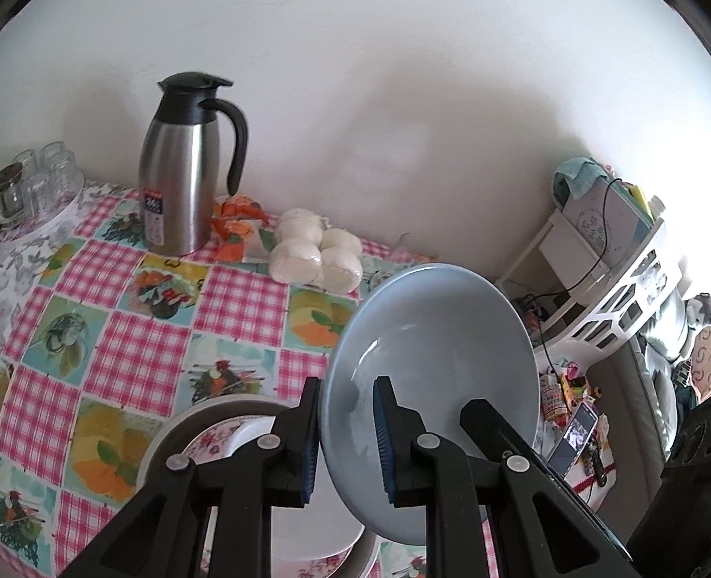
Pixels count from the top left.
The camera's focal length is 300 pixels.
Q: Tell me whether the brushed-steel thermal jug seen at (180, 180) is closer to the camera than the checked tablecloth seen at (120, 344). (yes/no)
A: No
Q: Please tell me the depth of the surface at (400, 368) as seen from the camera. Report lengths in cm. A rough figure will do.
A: 14 cm
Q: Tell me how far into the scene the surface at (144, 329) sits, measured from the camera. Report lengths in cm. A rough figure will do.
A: 31 cm
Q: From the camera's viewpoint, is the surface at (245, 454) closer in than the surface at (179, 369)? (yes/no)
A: Yes
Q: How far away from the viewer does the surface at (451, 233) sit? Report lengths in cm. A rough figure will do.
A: 68 cm
